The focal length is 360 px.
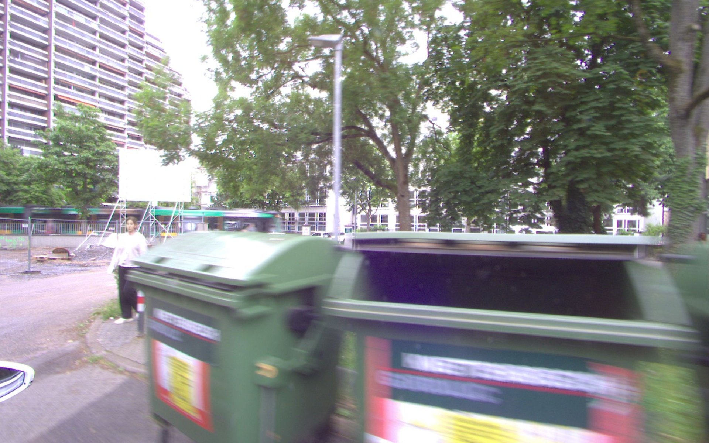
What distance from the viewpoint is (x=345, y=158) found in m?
16.7

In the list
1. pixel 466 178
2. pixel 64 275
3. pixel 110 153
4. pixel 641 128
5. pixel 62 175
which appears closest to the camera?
pixel 641 128

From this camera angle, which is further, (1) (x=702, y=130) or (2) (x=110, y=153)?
(2) (x=110, y=153)

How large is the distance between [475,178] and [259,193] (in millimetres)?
11044

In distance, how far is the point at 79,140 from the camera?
29.5 metres

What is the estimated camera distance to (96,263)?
16156 millimetres

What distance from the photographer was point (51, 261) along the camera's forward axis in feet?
54.1

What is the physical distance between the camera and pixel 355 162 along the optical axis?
15797 millimetres

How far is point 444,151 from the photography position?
1996 centimetres

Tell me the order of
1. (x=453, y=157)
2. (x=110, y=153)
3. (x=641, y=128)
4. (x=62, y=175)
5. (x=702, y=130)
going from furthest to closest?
(x=110, y=153), (x=62, y=175), (x=453, y=157), (x=641, y=128), (x=702, y=130)

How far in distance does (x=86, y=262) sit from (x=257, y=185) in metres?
8.73

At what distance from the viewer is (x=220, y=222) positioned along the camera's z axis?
34.6 metres

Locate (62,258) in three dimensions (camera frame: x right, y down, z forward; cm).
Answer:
(-1354, 135, 1682)

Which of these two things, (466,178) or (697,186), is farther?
(466,178)

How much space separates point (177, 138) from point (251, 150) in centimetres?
766

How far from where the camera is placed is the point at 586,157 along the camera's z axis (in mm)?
12429

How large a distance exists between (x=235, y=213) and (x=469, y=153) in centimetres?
2418

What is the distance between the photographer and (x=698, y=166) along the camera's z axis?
788 centimetres

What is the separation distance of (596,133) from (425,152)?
8573mm

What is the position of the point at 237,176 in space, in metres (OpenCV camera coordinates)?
(-4.54, -1.94, 14.11)

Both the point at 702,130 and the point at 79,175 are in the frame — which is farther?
the point at 79,175

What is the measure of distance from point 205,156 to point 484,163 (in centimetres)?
1182

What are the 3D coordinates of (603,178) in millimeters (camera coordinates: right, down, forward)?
(8452, -1627, 12341)
